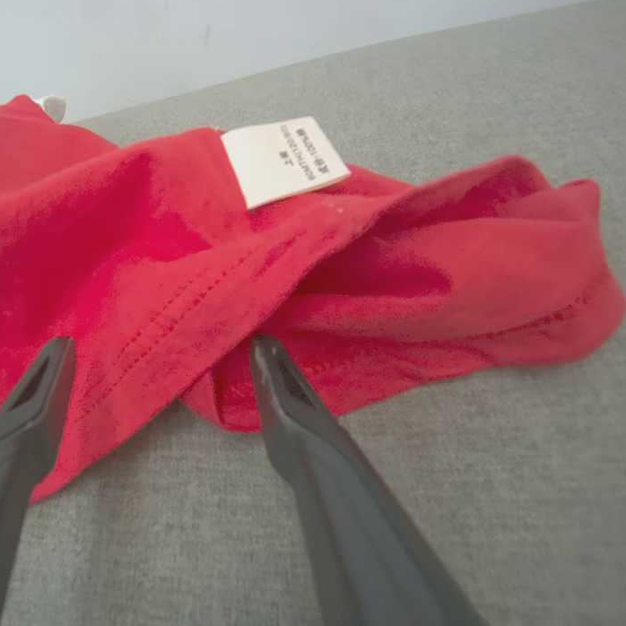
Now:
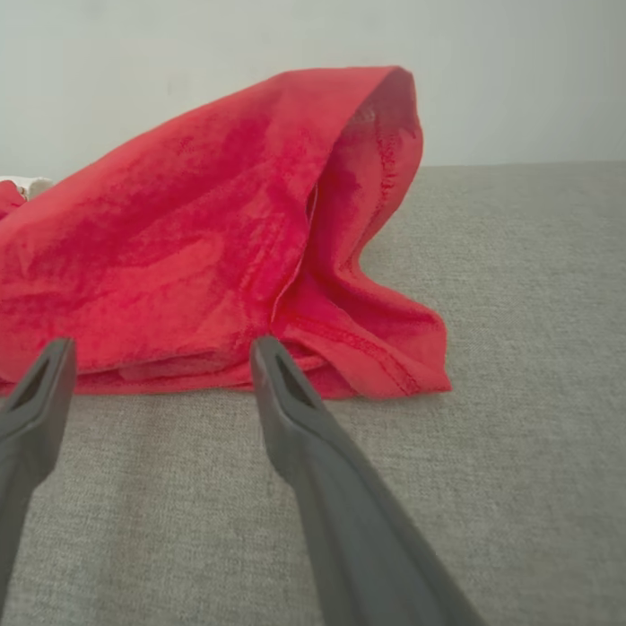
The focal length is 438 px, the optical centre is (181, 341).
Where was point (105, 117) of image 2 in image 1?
[99, 46]
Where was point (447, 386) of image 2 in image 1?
moved
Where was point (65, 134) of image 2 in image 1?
[60, 73]
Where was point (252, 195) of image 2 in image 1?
moved
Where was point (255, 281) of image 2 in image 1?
moved
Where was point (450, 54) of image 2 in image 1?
out of view
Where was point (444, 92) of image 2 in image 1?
out of view
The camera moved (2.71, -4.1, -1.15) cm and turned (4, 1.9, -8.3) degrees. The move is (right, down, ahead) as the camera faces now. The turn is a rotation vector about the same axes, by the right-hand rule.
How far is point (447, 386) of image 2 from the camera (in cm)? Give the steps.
In image 1: it moved, so can't triangulate
Depth ≈ 15.0 cm
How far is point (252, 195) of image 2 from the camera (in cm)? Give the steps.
In image 1: it moved, so can't triangulate
Depth ≈ 16.7 cm
